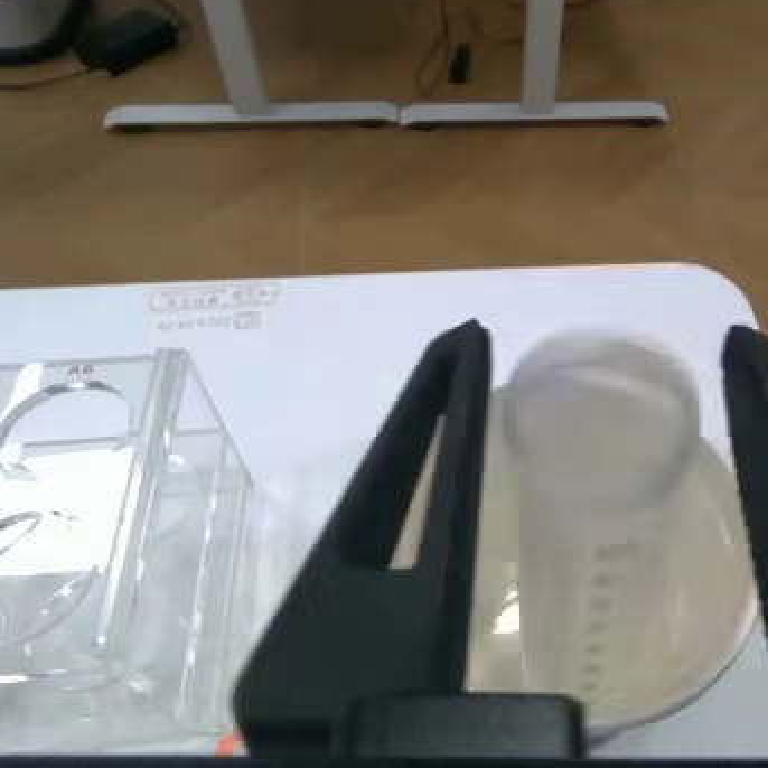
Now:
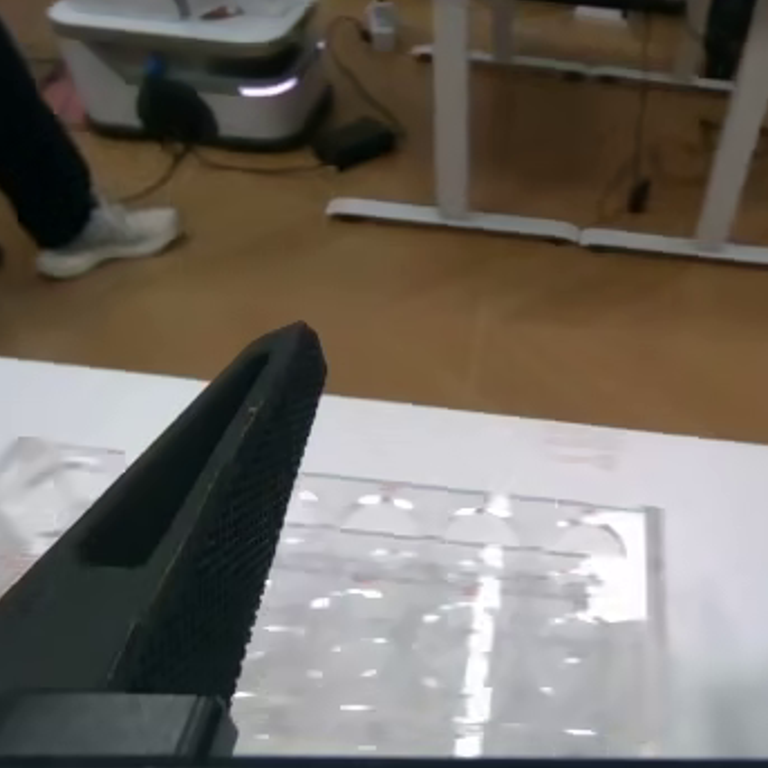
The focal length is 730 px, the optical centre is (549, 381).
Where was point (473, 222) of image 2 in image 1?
[275, 115]
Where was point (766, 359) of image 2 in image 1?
[610, 218]
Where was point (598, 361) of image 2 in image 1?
[433, 246]
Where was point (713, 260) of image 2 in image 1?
[545, 122]
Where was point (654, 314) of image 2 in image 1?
[489, 188]
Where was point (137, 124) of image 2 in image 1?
out of view
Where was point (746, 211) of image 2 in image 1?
[568, 68]
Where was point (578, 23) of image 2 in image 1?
out of view
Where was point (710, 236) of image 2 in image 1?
[537, 97]
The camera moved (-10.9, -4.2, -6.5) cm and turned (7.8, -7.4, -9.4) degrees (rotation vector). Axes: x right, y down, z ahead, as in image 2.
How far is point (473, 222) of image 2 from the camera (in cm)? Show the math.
In image 1: (275, 115)
Lens distortion: small
With the camera's turn undone = (275, 115) rotated by (-7.8, 7.4, 9.4) degrees = (422, 199)
Shift in x = 422 - 473 = -51 px
Pixels from centre = 422 - 549 = -127 px
Depth = (focal length * move right - pixels from centre * move ahead) / shift = (730 * (-10.9) - (-127) * (-6.5)) / (-51) = (-7957 - 825.5) / (-51) = -8782.5 / (-51) = 172.2 cm
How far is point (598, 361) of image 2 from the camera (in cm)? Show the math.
In image 1: (433, 246)
Lens distortion: small
With the camera's turn undone = (433, 246) rotated by (-7.8, 7.4, 9.4) degrees = (544, 338)
Shift in x = 544 - 598 = -54 px
Pixels from centre = 544 - 549 = -5 px
Depth = (focal length * move right - pixels from centre * move ahead) / shift = (730 * (-10.9) - (-5) * (-6.5)) / (-54) = (-7957 - 32.5) / (-54) = -7989.5 / (-54) = 148.0 cm
